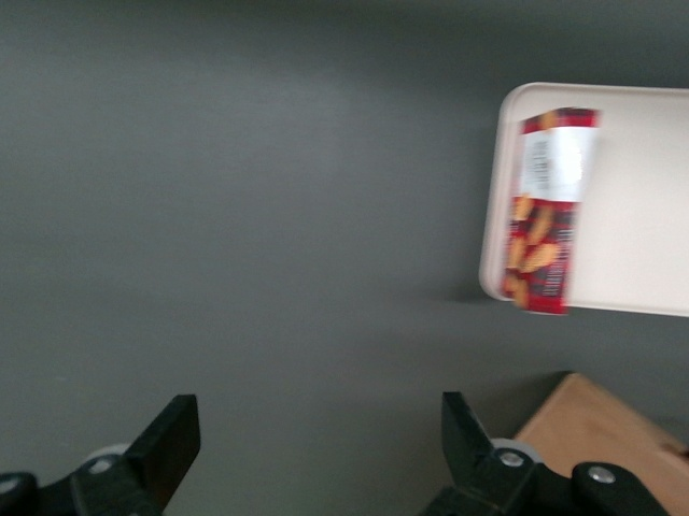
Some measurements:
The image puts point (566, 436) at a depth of 19 in.
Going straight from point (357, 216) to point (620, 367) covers 16 in.
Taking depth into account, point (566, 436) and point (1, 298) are 31 in apart.
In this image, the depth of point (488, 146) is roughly 20 in.
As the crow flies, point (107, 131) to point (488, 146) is 20 in.
